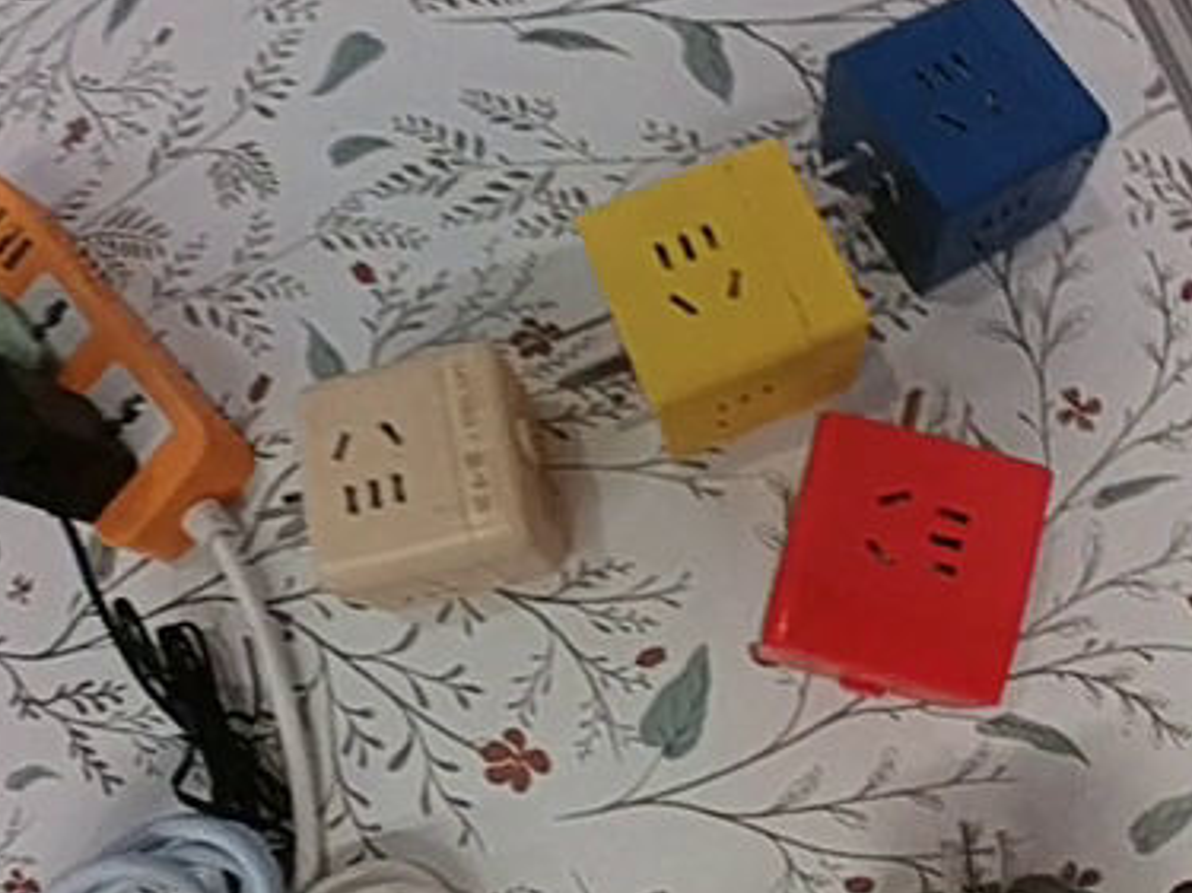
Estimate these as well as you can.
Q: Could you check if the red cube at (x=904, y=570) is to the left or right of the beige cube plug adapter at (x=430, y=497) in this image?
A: right
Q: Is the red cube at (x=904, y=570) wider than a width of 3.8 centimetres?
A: yes
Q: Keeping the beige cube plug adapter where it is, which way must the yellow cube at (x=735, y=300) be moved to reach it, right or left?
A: left
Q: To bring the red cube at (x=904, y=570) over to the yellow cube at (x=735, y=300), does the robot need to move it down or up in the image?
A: up
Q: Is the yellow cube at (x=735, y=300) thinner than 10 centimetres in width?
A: yes
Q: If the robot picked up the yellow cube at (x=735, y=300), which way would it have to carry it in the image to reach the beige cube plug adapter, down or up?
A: down
